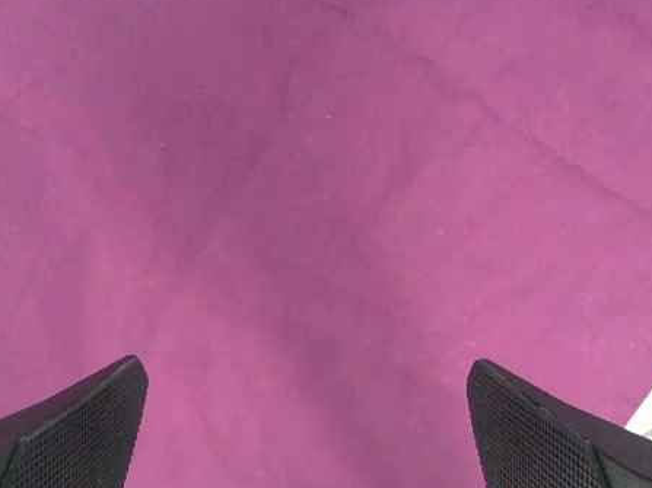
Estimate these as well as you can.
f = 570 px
Query: remaining fingertip advance to the cloth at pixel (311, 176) (centimeters)? Round it. Leave out the unit.
Result: 16
Query: Gripper aimed at the cloth, within 3.2 centimetres?
Result: nope
